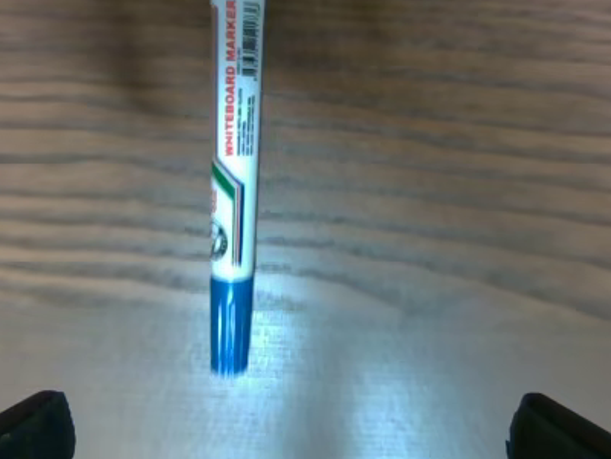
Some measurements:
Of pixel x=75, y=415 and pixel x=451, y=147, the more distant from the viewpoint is pixel x=75, y=415.
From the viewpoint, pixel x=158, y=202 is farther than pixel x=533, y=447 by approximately 0.088 metres.
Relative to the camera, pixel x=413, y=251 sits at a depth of 0.183 metres.
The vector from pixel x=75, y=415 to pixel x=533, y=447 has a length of 0.179 metres.
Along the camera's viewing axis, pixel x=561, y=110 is 0.170 metres out.
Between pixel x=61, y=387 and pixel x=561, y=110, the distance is 0.213 metres.
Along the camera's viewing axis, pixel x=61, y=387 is 0.194 metres out.
